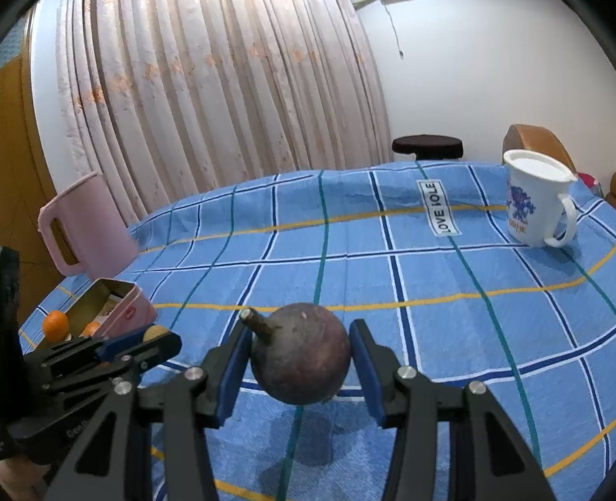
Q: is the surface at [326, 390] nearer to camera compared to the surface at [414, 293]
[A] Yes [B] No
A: A
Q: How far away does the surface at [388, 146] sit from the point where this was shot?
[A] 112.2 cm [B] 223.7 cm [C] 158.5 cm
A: B
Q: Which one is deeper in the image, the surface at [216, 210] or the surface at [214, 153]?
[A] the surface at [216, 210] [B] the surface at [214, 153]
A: B
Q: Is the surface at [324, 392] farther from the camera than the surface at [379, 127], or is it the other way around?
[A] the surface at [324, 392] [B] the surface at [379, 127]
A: B
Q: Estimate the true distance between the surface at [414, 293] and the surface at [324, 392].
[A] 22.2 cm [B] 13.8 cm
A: B
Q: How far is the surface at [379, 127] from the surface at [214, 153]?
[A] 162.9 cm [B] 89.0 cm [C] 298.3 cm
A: A
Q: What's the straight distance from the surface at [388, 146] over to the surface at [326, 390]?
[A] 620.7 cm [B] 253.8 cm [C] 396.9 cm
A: B
